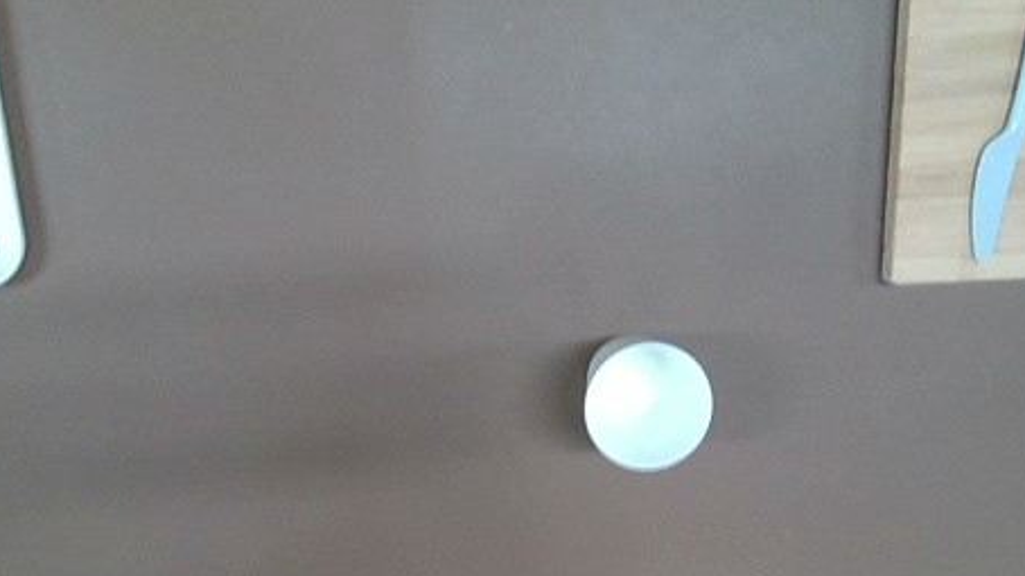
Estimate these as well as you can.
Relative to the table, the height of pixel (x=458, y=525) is 0 centimetres.
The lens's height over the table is 58 centimetres.
